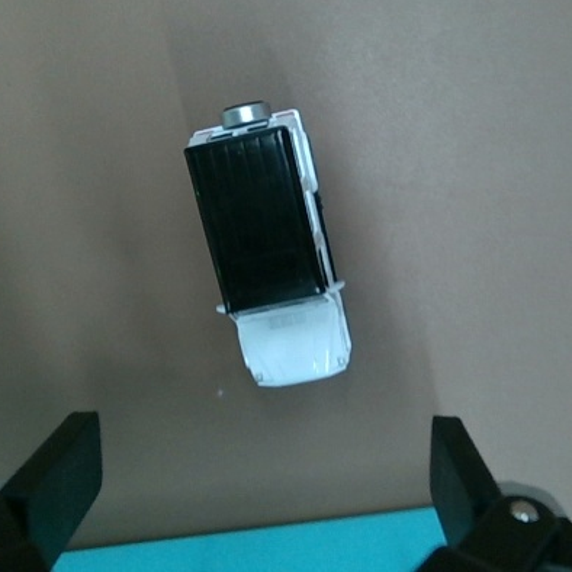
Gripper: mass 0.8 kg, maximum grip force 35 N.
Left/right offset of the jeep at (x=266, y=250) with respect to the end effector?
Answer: Left: 0.006 m
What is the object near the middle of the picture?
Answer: A toy jeep
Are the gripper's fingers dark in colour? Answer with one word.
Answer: Yes
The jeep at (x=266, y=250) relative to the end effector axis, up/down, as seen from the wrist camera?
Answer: Up: 0.042 m
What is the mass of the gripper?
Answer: The gripper has a mass of 0.8 kg.
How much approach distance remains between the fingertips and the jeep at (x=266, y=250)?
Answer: 0.072 m
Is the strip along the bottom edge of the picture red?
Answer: No, the strip is turquoise blue.
